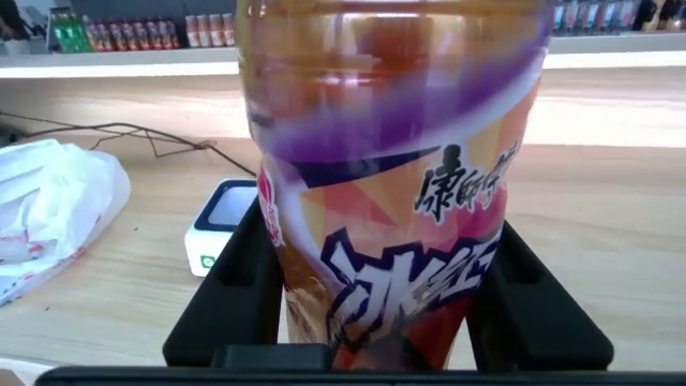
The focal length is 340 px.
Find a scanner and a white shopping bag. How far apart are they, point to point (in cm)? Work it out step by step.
Scanner: pixel (220, 232), depth ≈ 36.6 cm
White shopping bag: pixel (54, 204), depth ≈ 41.8 cm
Difference across the image ≈ 22.7 cm
Depth difference = 41.8 - 36.6 = 5.2 cm
Total distance = sqrt(difference across the image^2 + depth difference^2) = sqrt(22.7^2 + 5.2^2) = 23.3 cm
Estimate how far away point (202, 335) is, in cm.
6.8
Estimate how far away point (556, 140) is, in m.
0.614
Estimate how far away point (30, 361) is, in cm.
30.8
